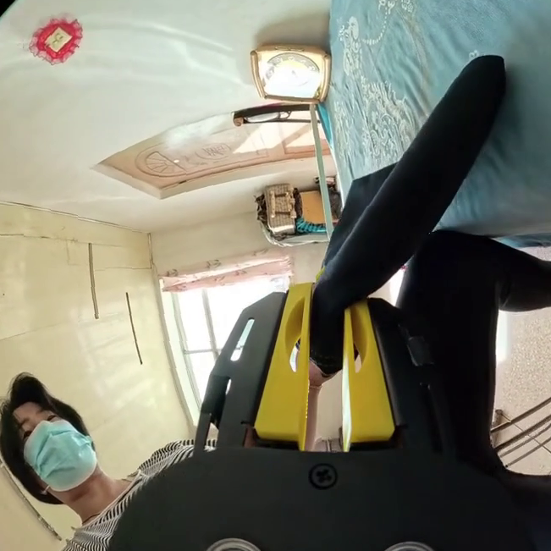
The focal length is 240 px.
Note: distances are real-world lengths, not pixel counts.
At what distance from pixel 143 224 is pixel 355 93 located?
12.800 ft

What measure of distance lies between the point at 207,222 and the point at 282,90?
9.808 ft

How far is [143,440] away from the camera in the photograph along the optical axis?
305.1 cm

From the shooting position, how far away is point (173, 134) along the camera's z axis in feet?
5.807

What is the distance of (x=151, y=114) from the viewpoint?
1363mm

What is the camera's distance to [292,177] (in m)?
2.779

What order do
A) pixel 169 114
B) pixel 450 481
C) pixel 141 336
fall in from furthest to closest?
pixel 141 336 > pixel 169 114 > pixel 450 481

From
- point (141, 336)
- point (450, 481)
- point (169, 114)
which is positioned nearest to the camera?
point (450, 481)

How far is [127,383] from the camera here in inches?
124.90

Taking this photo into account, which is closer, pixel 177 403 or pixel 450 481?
pixel 450 481

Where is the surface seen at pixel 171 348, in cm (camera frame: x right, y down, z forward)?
(-202.6, 132.2, 426.7)

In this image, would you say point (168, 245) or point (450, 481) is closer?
point (450, 481)

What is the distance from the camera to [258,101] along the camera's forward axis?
1424mm

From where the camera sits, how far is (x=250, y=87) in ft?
4.172

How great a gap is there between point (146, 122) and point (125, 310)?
9.831 feet

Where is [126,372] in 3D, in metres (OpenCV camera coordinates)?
(-2.401, 1.427, 3.225)

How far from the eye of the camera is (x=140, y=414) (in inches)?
126.67

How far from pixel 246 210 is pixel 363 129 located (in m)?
3.243

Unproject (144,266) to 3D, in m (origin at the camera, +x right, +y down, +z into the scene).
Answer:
(-2.380, -0.194, 4.056)

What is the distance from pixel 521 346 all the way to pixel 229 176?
9.807 feet

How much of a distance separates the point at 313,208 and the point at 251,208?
45.10 inches

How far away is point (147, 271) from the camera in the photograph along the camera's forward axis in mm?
4130

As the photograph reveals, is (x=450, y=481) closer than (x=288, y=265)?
Yes
